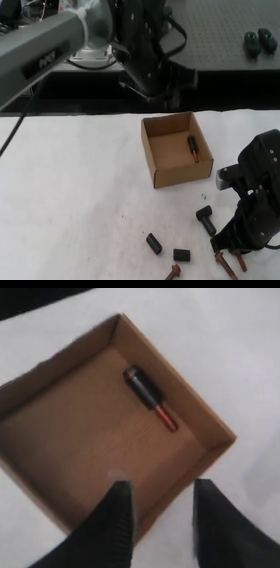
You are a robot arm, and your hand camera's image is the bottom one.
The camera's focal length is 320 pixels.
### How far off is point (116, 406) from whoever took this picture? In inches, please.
11.3in

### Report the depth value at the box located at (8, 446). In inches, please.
10.6in

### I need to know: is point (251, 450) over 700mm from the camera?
No

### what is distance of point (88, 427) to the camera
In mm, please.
280mm

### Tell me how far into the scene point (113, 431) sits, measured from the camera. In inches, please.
11.1in

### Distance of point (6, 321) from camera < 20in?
Yes

